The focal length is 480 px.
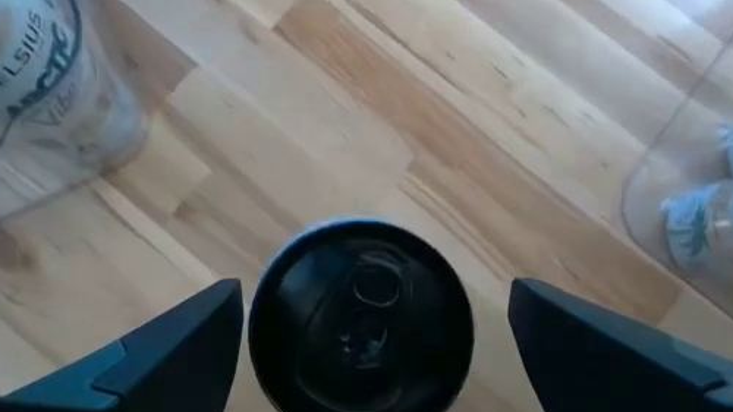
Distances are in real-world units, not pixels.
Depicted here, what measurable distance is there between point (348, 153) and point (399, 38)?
80mm

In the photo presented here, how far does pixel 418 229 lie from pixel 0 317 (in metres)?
0.24

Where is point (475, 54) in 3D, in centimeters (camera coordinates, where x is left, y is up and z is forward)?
(-6.7, 9.3, 29.9)

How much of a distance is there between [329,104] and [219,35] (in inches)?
3.15

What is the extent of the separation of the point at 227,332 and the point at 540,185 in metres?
0.24

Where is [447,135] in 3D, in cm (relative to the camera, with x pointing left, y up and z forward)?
(-4.8, 4.2, 28.8)

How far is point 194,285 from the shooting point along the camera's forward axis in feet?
0.85

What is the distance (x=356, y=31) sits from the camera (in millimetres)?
294

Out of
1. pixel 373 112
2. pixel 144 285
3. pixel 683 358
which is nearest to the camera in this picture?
pixel 683 358

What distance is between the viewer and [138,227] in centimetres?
26.3

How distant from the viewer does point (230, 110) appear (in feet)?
0.92

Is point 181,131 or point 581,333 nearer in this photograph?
point 581,333

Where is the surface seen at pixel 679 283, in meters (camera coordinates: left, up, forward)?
(-0.182, -0.045, 0.286)

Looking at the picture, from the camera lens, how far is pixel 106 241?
260mm

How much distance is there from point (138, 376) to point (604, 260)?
0.28 m

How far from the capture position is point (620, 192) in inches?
11.49

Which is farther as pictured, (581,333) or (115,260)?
(115,260)

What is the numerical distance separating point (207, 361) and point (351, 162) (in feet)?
0.68

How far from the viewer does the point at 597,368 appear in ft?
0.26

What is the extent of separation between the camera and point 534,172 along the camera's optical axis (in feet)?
0.95

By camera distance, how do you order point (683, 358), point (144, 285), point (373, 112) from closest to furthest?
point (683, 358)
point (144, 285)
point (373, 112)

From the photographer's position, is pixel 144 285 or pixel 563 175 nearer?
pixel 144 285

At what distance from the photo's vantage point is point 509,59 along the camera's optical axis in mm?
300
